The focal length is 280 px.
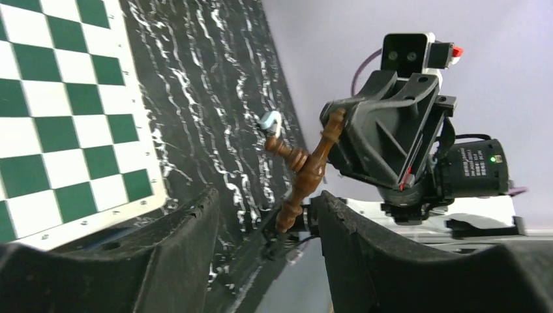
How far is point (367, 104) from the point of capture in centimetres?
17.8

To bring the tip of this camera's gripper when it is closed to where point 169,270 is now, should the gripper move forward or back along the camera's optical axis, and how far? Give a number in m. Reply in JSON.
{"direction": "back", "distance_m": 0.074}

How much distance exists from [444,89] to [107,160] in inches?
28.32

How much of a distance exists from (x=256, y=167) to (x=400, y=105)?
423 millimetres

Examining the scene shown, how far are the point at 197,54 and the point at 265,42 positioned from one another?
287mm

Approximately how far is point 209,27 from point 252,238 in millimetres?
417

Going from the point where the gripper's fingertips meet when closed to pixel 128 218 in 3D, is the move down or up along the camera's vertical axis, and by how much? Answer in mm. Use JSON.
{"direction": "down", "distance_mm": 54}

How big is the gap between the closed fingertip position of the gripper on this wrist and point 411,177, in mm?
131

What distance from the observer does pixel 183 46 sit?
18.62 inches

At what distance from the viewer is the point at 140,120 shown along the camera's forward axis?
1.244ft

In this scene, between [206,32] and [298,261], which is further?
[298,261]

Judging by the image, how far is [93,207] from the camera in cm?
31.1

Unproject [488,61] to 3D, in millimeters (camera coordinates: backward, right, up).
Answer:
(-616, 481, 216)

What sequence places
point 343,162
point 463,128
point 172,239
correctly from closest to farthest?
point 172,239 → point 343,162 → point 463,128

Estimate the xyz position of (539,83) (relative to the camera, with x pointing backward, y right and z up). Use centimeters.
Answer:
(-59.4, 57.2, 16.1)

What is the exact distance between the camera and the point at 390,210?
1.145 feet

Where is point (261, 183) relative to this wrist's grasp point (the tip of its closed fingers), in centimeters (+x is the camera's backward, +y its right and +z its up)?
(-46.3, -1.8, -3.5)

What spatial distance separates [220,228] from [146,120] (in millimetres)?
212

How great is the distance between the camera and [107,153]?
33.4 cm

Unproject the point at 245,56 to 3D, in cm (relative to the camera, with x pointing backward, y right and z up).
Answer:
(-63.7, -5.9, 23.3)

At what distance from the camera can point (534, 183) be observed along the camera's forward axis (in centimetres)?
66.9

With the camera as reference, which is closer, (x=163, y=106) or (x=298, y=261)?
(x=163, y=106)

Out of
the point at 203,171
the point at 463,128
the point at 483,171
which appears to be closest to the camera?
the point at 483,171

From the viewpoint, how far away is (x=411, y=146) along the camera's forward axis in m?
0.217

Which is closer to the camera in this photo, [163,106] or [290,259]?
[163,106]

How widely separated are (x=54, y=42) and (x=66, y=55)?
0.60 inches

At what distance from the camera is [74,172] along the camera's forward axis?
29.9cm
